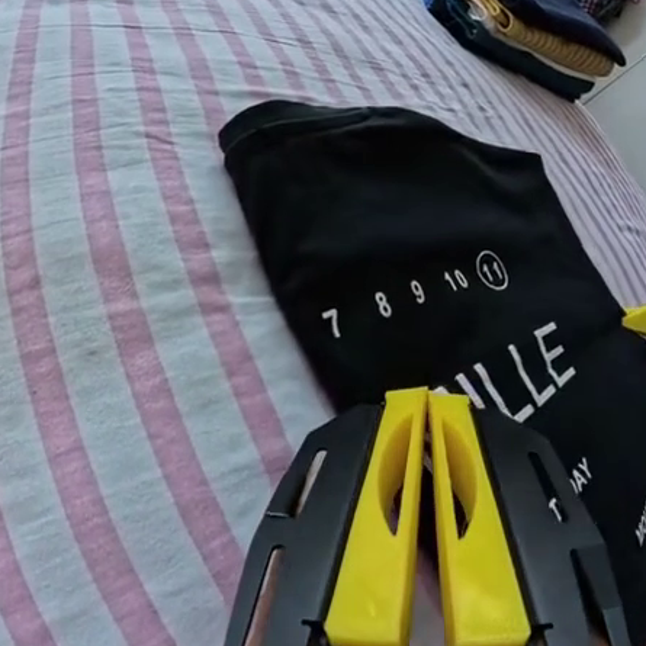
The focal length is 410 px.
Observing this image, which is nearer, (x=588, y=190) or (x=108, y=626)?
(x=108, y=626)

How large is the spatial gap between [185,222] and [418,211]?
134mm

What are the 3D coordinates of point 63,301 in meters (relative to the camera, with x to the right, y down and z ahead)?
(-0.105, -0.012, 0.151)

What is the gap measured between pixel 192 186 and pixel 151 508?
0.148 meters

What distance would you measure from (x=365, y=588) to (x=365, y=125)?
0.244 m

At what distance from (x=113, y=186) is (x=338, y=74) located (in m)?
0.231

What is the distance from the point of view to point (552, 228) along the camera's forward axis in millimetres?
315

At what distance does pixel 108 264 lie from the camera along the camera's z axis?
165 millimetres

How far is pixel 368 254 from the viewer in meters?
0.202

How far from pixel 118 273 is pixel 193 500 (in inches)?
3.77

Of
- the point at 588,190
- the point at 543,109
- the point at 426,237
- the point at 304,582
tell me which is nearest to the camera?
the point at 304,582

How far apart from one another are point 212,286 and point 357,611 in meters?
0.149

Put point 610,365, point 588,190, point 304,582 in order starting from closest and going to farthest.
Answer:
1. point 304,582
2. point 610,365
3. point 588,190

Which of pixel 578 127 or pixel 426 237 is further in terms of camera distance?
pixel 578 127

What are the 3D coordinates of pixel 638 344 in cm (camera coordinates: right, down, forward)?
(27.3, 1.0, 28.8)

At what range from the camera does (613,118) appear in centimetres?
119.7

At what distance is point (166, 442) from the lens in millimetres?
143

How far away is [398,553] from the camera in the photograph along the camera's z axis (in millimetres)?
68

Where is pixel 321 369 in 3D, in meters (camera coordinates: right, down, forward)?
(-0.001, 0.020, 0.181)

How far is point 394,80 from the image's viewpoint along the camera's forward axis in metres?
0.367

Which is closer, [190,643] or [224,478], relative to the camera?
[190,643]

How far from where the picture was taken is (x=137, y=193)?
0.185 meters

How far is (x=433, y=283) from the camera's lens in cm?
22.4
